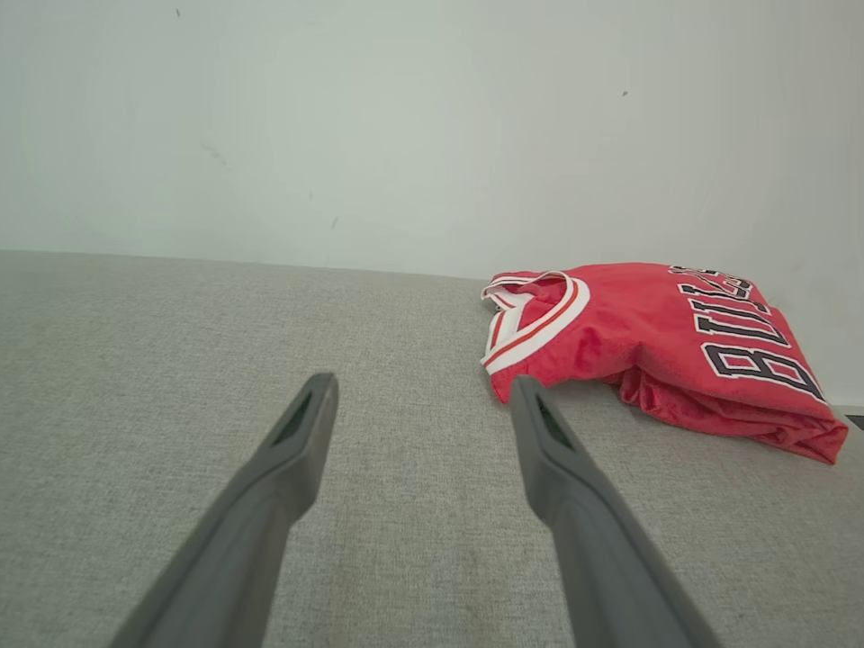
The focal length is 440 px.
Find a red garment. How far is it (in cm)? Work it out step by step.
Pixel: (668, 331)
Edges: (496, 315), (812, 374)
Size in the image = sqrt((812 - 496)^2 + (374 - 315)^2) = 321 px
Real size: about 19.0 cm
Distance = focal length * real size / size in the image = 440 * 19.0 / 321 = 26.0 cm
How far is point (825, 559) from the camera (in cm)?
20.5
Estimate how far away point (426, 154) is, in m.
0.579
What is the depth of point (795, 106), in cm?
55.8
